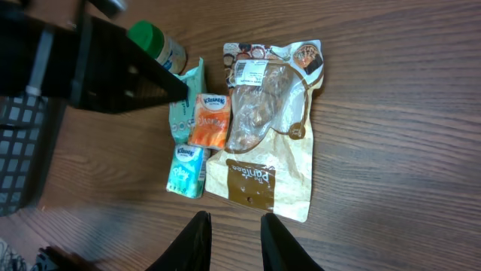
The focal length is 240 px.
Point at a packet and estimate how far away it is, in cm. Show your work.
Location: (259, 170)
Endpoints: (255, 207), (272, 46)
Span in the image = √((272 - 255)² + (207 - 46)²) = 162 px
Real span ≈ 21.6 cm
Depth = focal length · real span / span in the image = 240 · 21.6 / 162 = 32.0 cm
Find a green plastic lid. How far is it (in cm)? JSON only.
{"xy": [146, 35], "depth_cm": 37.0}
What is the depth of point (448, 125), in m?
0.249
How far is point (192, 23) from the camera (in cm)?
45.0
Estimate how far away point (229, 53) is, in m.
0.358
